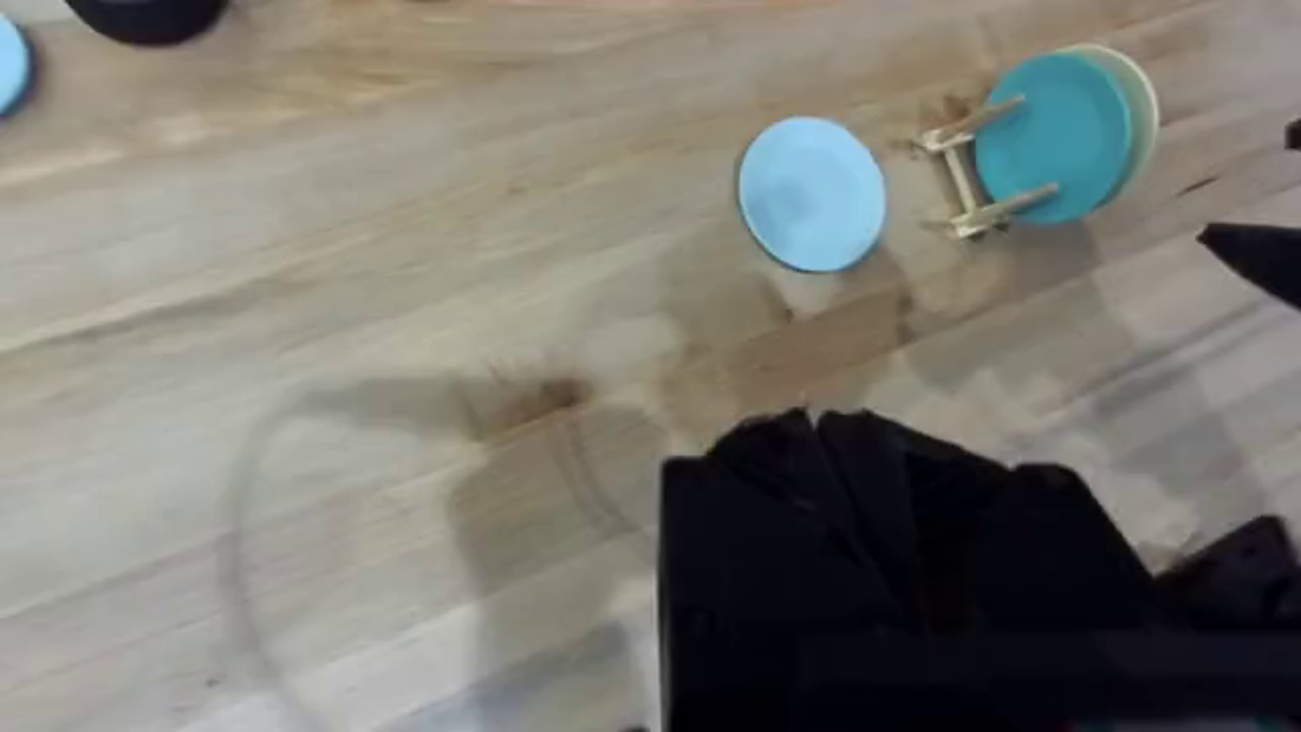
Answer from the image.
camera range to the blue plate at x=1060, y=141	51.0 cm.
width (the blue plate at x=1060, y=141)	10.6 cm.
